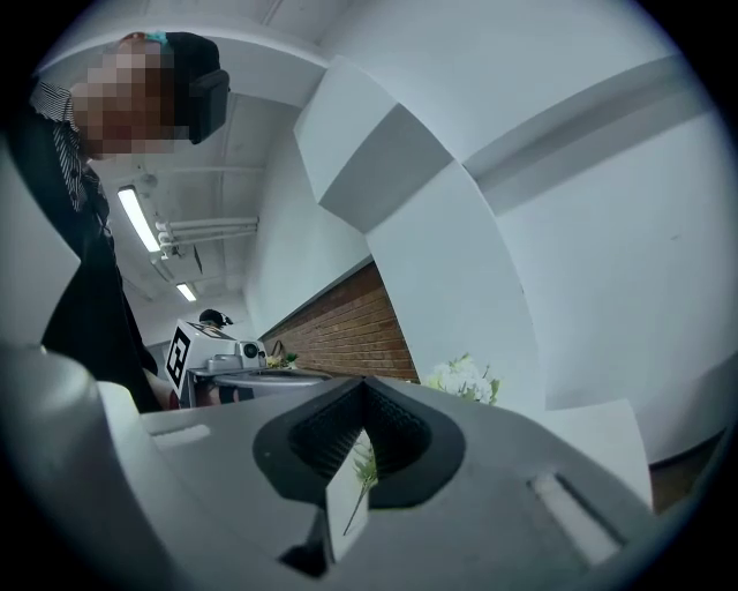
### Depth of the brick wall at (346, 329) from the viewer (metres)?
1.215

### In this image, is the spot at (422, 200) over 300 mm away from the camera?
yes

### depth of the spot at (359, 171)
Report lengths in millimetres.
431

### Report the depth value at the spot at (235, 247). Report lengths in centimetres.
257.4

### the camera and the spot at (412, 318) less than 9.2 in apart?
no

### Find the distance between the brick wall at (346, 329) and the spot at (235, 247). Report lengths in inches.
108.3

